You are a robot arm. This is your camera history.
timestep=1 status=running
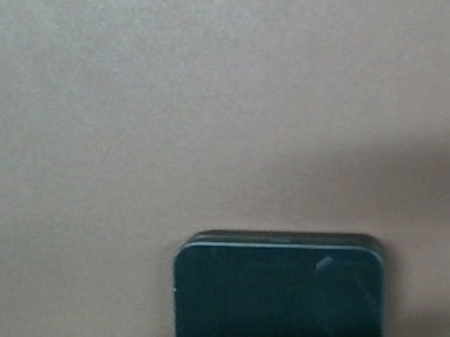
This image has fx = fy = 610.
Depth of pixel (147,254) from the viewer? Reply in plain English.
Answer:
The camera is 0.229 meters from pixel (147,254).
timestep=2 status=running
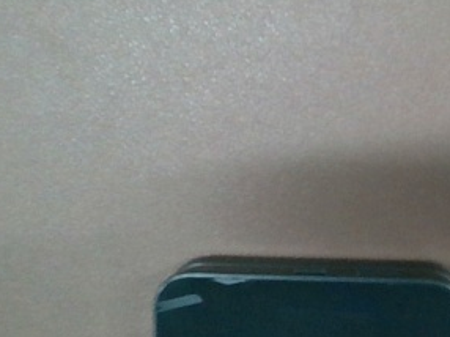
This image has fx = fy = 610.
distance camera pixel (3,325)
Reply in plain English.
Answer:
Maybe 0.171 meters.
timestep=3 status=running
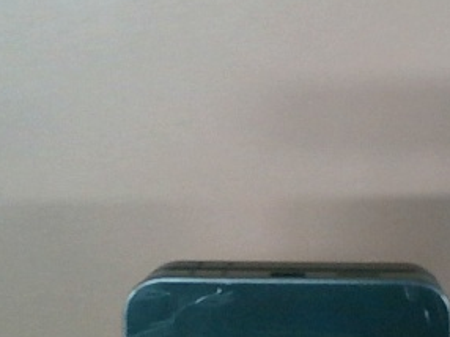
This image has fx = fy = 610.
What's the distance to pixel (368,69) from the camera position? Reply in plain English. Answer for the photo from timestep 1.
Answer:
0.203 meters or so.
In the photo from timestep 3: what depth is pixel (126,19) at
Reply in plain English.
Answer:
Pixel (126,19) sits about 0.276 meters away.
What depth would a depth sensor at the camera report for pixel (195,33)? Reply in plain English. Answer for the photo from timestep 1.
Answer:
0.214 meters.
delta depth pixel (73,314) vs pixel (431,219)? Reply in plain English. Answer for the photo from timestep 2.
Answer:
0.023 meters, approximately.
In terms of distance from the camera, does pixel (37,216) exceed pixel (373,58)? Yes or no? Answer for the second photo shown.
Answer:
Yes
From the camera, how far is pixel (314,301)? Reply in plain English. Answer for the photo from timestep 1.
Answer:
The camera is 0.204 meters from pixel (314,301).
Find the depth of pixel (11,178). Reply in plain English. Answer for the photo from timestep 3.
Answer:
About 0.300 meters from the camera.
